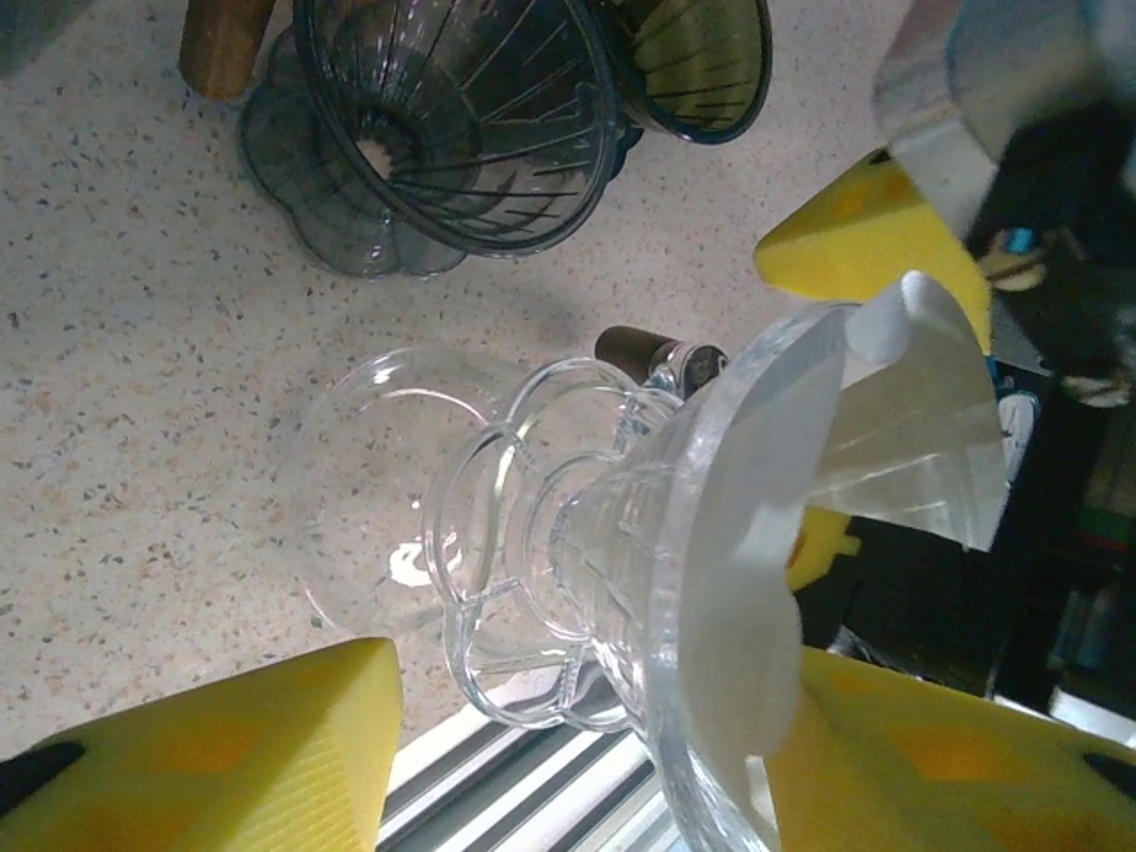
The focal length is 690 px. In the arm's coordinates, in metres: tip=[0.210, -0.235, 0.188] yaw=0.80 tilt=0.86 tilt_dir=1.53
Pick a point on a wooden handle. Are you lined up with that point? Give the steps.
Wooden handle: at (222, 34)
Going straight down, the gripper lands at: (231, 550)
Gap right in the picture ≈ -0.020 m
Gap up in the picture ≈ 0.146 m
Picture right, in the arm's axes = (cos(yaw), sin(yaw)) = (cos(0.80), sin(0.80)) = (0.697, 0.717)
Picture up, in the arm's axes = (-sin(yaw), cos(yaw)) = (-0.717, 0.697)
Move = gap right × picture right + gap up × picture up = -0.020 × (0.697, 0.717) + 0.146 × (-0.717, 0.697) = (-0.119, 0.087) m
New position = tip + move = (0.210, -0.235) + (-0.119, 0.087) = (0.091, -0.148) m
Distance to move = √((-0.119)² + 0.087²) = 0.147 m
Lined up (within 0.02 m)? 0.147 ≥ 0.02, so no
